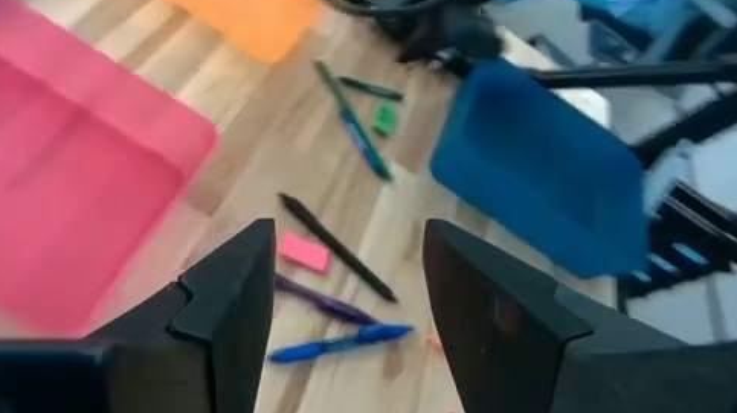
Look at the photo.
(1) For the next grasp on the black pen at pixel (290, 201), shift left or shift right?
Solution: left
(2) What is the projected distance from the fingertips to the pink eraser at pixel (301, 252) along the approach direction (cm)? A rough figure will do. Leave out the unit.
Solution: 29
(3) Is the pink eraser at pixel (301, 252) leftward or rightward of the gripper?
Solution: left
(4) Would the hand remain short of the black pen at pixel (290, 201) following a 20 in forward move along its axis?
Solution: no
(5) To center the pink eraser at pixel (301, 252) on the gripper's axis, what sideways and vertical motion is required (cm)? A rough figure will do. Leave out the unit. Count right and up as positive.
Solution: [-2, -17]
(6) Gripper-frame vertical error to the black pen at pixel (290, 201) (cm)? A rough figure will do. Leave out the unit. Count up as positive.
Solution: -14
